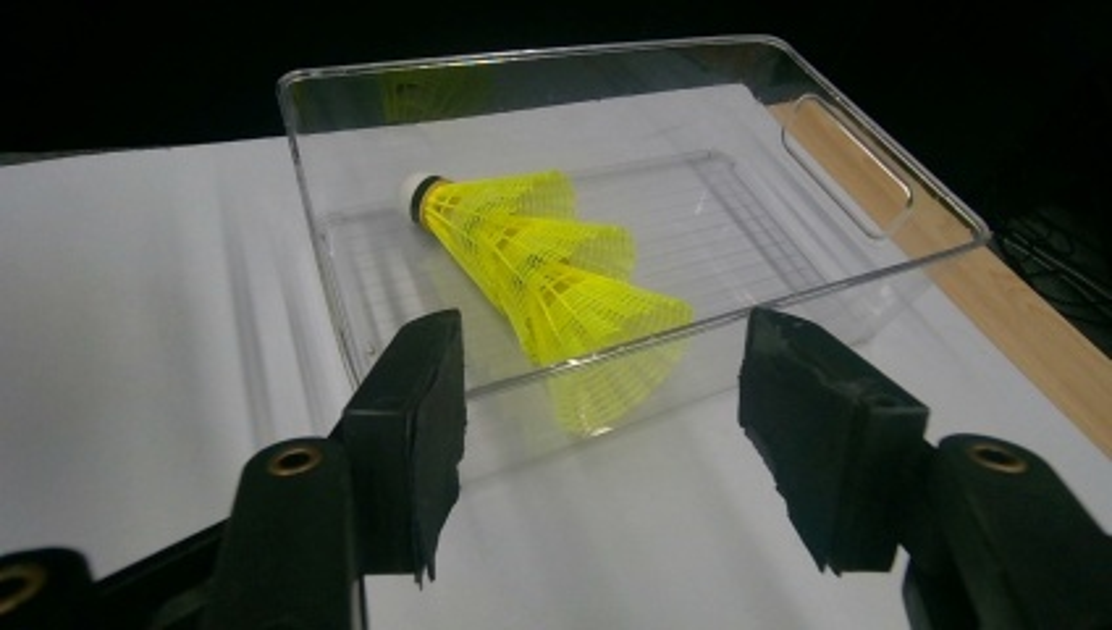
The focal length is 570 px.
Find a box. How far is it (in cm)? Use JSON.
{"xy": [782, 211], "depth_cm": 34.6}
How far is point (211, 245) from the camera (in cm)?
26.0
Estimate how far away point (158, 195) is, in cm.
27.1
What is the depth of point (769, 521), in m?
0.23
